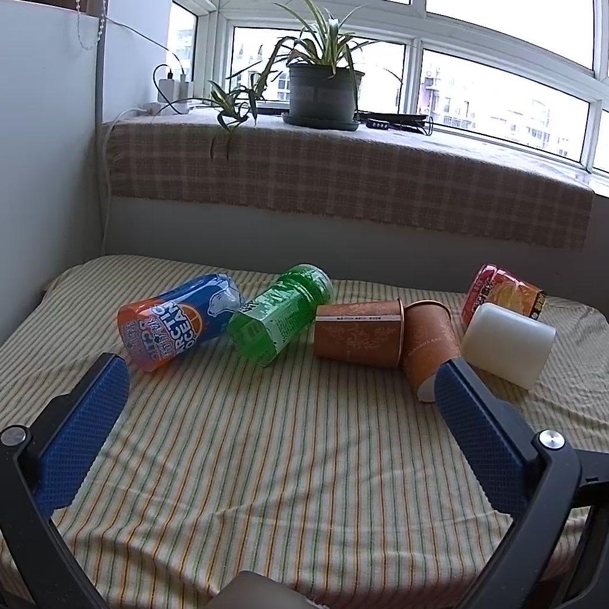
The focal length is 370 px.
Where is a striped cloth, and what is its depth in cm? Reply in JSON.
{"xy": [442, 182], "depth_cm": 55.3}
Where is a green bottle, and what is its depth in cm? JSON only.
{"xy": [265, 323], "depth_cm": 33.0}
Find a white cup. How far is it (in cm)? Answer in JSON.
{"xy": [509, 345], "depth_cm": 31.4}
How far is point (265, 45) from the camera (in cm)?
117.7
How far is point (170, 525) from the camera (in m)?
0.188
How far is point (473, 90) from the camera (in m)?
1.161
